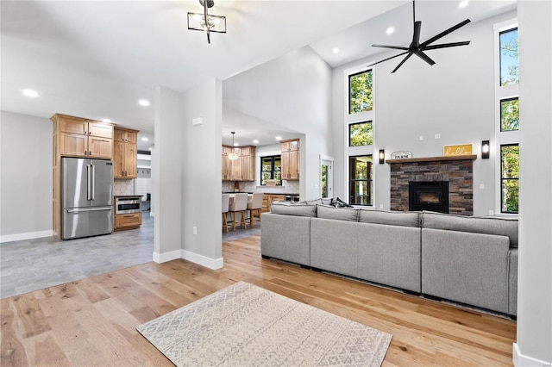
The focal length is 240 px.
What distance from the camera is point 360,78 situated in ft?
27.6

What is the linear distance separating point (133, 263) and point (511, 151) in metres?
8.61

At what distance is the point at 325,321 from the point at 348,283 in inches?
37.7

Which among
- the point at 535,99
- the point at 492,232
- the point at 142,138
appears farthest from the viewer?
the point at 142,138

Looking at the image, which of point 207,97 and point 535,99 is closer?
point 535,99

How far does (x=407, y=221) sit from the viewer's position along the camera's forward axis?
2676 mm

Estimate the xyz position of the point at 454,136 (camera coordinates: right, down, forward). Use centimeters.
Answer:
(490, -129, 655)

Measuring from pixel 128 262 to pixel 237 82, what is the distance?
3.70 meters

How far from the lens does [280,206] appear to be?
12.4 feet

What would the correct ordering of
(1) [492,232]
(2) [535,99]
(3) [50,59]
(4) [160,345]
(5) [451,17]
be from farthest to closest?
(5) [451,17], (3) [50,59], (1) [492,232], (4) [160,345], (2) [535,99]

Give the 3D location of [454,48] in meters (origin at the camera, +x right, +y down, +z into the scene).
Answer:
(4.94, -3.73, 6.60)

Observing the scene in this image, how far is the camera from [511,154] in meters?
5.96

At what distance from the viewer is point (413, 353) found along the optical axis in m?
1.67

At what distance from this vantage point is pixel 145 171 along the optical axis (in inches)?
497

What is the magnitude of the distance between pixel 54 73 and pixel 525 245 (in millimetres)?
5286

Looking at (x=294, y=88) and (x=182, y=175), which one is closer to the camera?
(x=182, y=175)

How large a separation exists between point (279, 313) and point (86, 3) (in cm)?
313

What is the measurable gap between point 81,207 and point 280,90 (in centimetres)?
531

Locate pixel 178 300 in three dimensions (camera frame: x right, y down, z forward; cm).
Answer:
(-100, 120, 245)

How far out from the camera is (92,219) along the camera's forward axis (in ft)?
17.8

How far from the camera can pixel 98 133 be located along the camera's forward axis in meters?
5.71

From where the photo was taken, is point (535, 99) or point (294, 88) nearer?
point (535, 99)

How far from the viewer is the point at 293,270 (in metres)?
3.36
